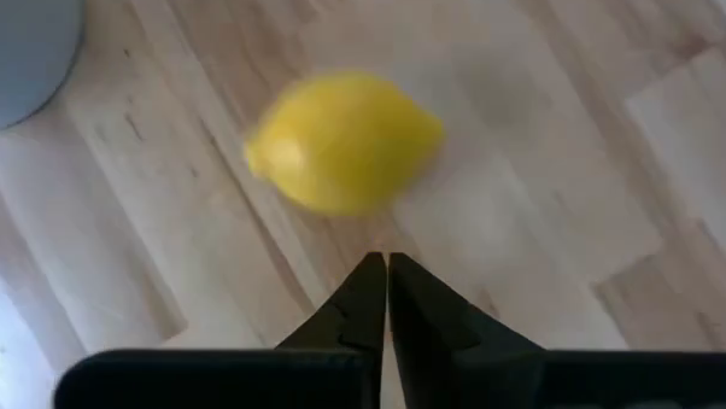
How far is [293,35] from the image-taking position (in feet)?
0.37

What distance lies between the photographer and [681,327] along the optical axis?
0.11 meters

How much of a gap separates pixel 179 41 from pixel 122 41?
1.8cm

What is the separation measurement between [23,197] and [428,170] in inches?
4.88

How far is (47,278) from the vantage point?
0.387 feet

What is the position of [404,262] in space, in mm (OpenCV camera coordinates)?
(10, 14, 97)

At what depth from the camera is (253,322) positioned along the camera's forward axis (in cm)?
11.5

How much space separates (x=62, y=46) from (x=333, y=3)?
84 millimetres

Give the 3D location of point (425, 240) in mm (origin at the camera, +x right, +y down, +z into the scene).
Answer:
(18, 10, 112)

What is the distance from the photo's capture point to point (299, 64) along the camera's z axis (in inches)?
4.45

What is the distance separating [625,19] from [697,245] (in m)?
0.07

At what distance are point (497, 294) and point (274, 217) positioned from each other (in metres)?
0.07

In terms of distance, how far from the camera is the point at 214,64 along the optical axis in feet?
0.38

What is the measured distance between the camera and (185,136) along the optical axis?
0.12 m

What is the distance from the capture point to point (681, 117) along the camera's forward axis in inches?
4.26

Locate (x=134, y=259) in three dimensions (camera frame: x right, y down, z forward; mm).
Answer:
(-69, 17, 117)

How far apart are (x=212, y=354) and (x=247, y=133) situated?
0.09 m

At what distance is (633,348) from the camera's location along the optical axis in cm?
11.1
